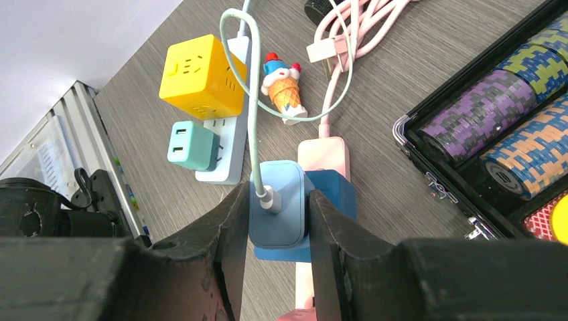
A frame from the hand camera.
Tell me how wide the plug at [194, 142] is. 2 in
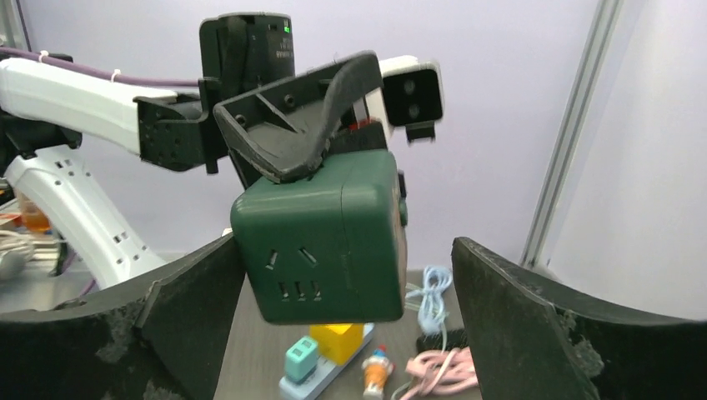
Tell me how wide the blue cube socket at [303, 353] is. 2 in
